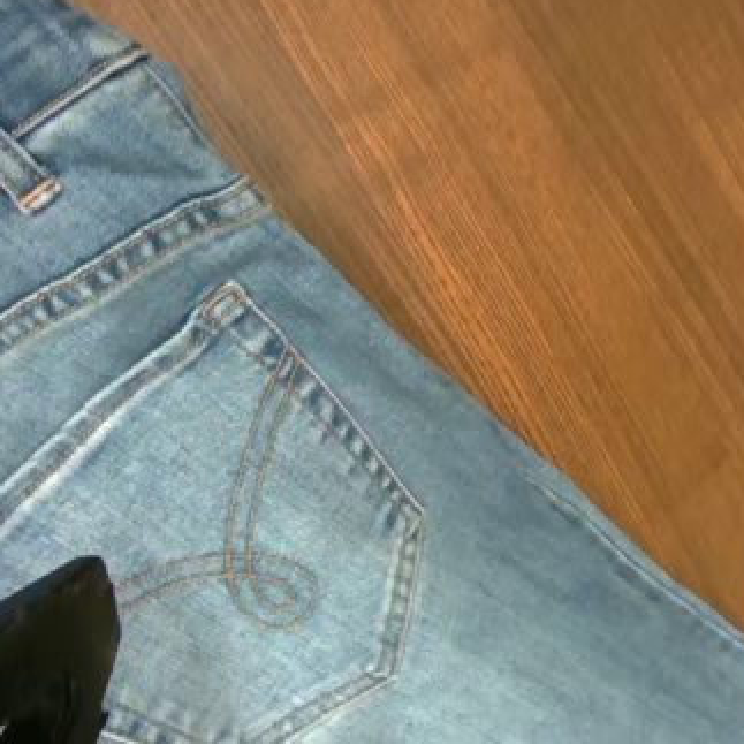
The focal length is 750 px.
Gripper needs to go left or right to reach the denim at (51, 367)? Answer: left
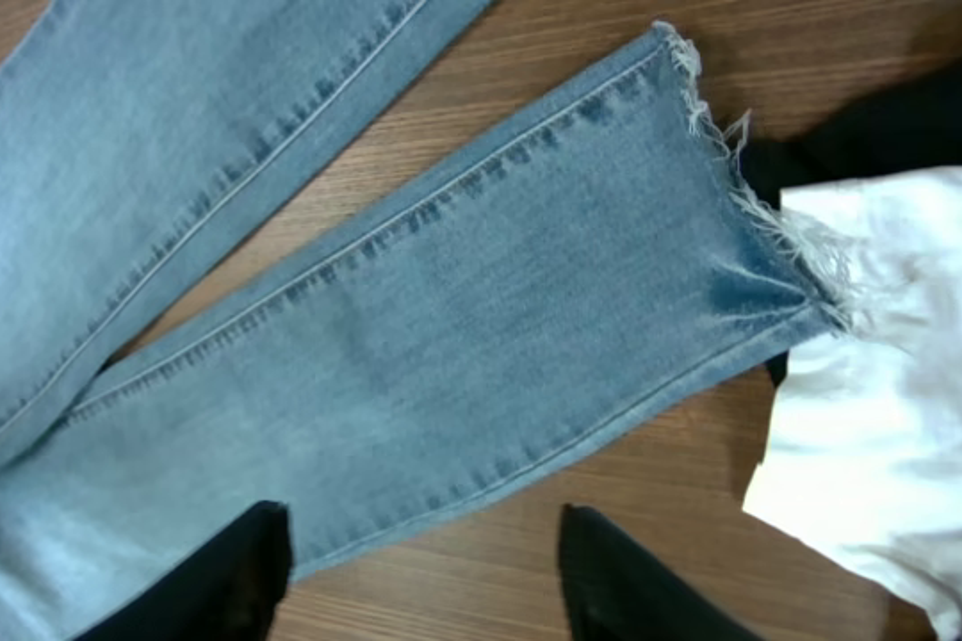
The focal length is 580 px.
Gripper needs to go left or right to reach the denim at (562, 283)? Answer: right
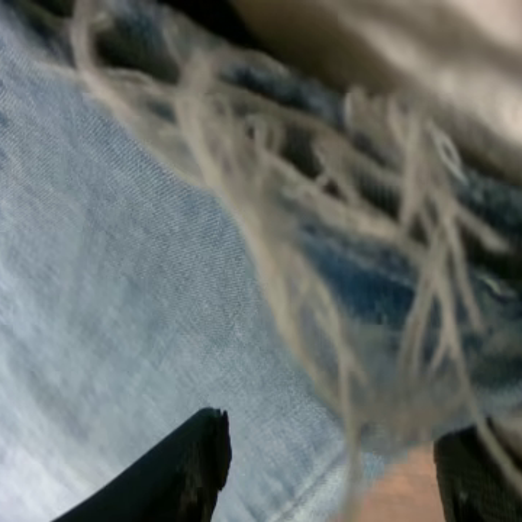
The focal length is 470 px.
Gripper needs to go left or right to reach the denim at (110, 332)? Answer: left
